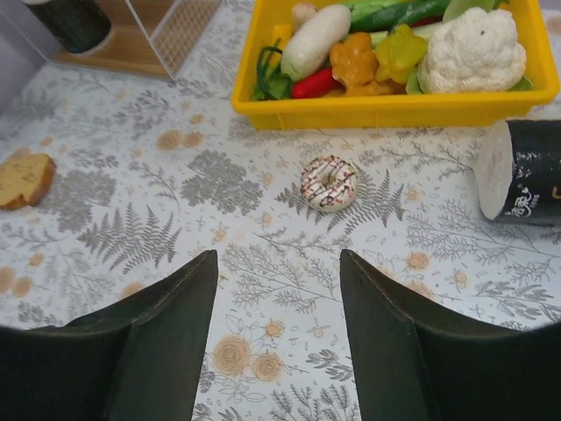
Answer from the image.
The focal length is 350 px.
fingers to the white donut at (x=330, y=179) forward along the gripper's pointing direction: 20.9 centimetres
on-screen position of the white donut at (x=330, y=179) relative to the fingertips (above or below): Above
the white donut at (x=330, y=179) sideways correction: Right: 5.8 centimetres
